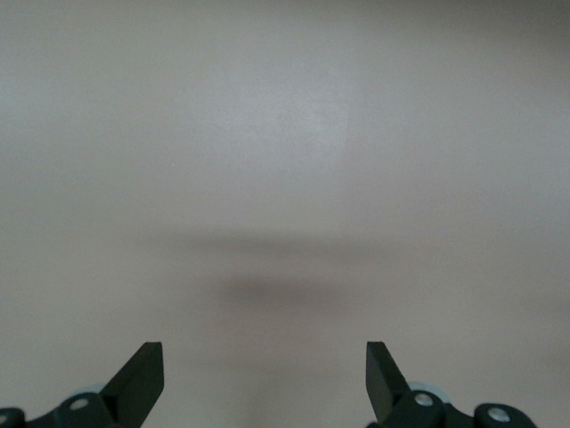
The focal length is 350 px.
**In this picture, how far from the camera is pixel [272, 226]?**
53.7 cm.

**Does pixel [506, 396] lie farther from the camera than pixel [289, 40]? (Y/N)**
Y.

**Looking at this photo, what's the depth of pixel [146, 320]?**
56.1 cm.

**How far is pixel [377, 159] from pixel [211, 119]?**
25.5 cm.

